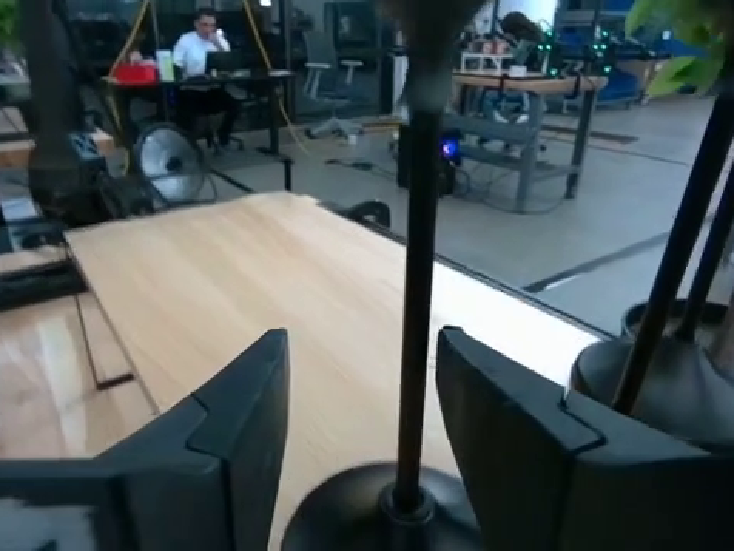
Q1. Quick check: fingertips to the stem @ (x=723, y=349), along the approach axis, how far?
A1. about 0.191 meters

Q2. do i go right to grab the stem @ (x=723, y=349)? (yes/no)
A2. yes

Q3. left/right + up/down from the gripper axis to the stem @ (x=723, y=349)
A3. right by 0.249 meters, down by 0.108 meters

